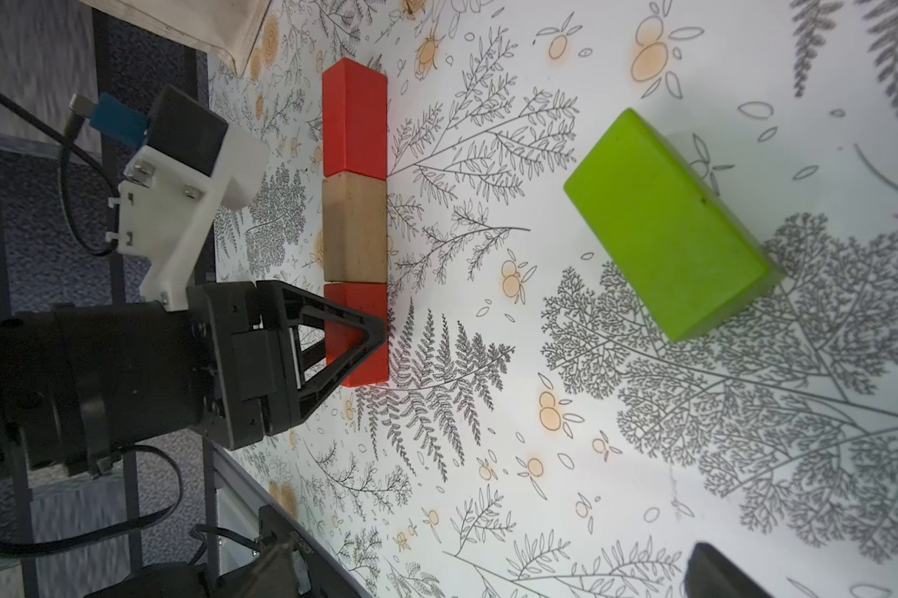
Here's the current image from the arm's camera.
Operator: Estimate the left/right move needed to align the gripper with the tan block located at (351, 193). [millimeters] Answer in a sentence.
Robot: Taken left-right from the claw, the tan block located at (351, 193) is located 80 mm to the left.
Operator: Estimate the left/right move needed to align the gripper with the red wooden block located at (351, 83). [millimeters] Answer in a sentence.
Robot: Taken left-right from the claw, the red wooden block located at (351, 83) is located 79 mm to the left.
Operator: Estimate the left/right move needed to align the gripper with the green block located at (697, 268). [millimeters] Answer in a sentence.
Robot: Taken left-right from the claw, the green block located at (697, 268) is located 57 mm to the right.
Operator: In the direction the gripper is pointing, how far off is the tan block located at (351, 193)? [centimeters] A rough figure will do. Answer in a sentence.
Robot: Along the gripper's pointing direction, the tan block located at (351, 193) lies ahead of the fingertips by 19 cm.
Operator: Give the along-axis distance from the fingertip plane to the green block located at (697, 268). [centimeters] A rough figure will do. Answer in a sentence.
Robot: In the gripper's forward direction, the gap from the tips to the green block located at (697, 268) measures 4 cm.
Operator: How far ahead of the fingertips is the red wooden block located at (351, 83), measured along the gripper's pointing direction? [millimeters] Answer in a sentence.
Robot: For the fingertips to be even with the red wooden block located at (351, 83), the arm must advance 208 mm.
